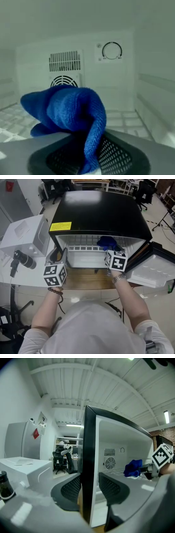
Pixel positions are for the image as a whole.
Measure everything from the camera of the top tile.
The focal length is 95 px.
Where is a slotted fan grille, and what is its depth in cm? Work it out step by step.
Location: (64, 62)
Edges: (64, 51), (65, 71)
Apparent size = √((65 - 64)² + (71 - 51)²) = 20 px
True size ≈ 5.0 cm
Distance = focal length × true size / apparent size = 95 × 5.0 / 20 = 23.8 cm
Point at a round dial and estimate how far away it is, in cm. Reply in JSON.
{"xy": [112, 51], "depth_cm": 21.1}
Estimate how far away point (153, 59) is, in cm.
11.7
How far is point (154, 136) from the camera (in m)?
0.102
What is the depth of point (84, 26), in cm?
18.3
